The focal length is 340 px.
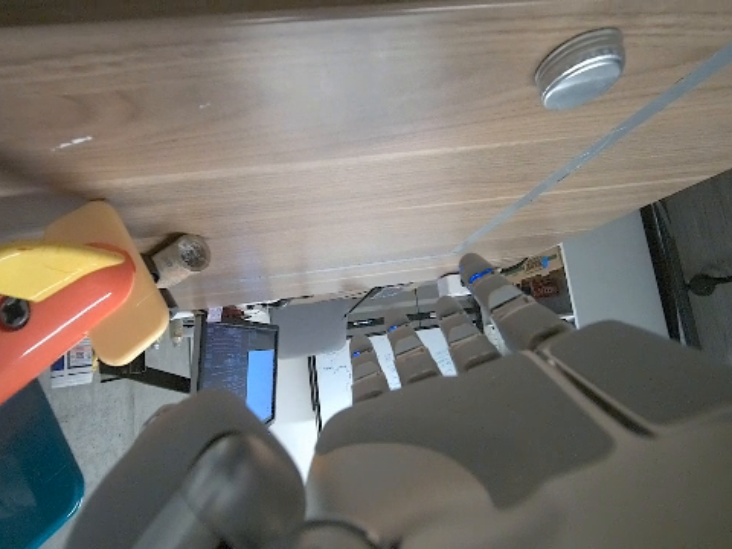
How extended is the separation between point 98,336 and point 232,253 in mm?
210

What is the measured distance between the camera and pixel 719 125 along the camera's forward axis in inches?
11.59

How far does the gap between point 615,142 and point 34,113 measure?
1.276ft

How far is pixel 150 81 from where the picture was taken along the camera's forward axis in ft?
0.512

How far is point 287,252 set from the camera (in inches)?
17.90

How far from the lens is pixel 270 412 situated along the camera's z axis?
1.312 metres

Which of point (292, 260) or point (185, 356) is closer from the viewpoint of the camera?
point (292, 260)

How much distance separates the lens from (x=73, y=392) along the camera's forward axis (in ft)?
4.123

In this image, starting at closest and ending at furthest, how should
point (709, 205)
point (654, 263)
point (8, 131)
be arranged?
1. point (8, 131)
2. point (709, 205)
3. point (654, 263)

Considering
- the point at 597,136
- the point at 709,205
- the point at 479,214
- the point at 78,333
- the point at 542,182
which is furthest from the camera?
the point at 709,205

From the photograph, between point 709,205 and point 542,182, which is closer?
point 542,182

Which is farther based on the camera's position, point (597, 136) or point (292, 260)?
point (292, 260)

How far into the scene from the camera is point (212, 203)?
281 mm

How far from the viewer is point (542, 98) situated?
19.5 cm

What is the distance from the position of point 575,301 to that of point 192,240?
6.502ft

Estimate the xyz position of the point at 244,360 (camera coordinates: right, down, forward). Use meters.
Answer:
(-0.398, 0.260, 1.070)

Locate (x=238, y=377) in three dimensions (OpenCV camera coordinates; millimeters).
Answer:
(-399, 296, 1017)

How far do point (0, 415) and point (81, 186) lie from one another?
0.571 feet

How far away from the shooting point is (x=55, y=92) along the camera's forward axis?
0.499 ft

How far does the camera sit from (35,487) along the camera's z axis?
23.1 centimetres

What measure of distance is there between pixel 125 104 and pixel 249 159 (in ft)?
0.247

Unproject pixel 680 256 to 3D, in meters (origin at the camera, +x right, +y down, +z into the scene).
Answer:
(1.546, -0.074, 1.772)

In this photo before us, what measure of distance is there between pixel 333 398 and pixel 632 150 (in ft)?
7.271
